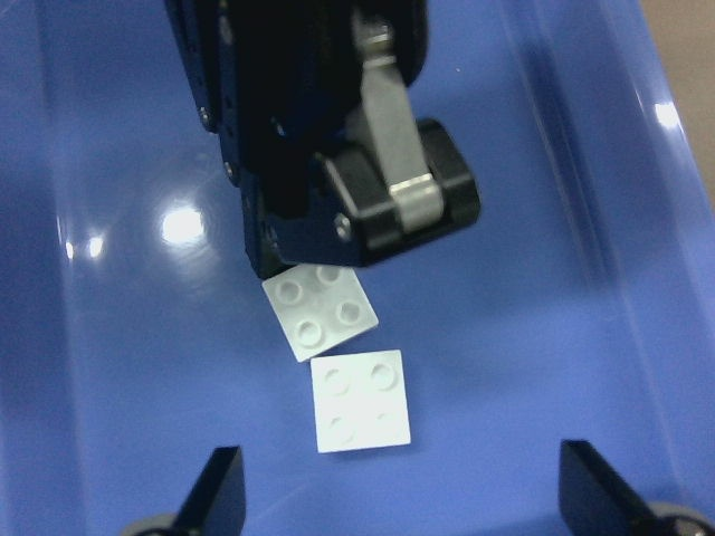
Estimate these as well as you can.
By how much should the gripper move forward to bring its tips level with the white block @ column 359, row 388? I need it in inches. Answer in a sentence.

Ignoring sideways offset, the white block @ column 359, row 388 is ahead of the fingertips along the gripper's pointing direction by 0.8 inches.

How far is the white block @ column 359, row 388 displaced sideways from the gripper fingers? I need it in inches. Answer in a sentence.

The sideways correction needed to align the end effector with the white block @ column 359, row 388 is 0.5 inches to the left.

up or down, gripper frame, gripper line to the white block @ column 359, row 388, how far
I need it in inches. Answer in a sentence.

The tool-frame vertical offset from the gripper line to the white block @ column 359, row 388 comes out to 0.6 inches up.

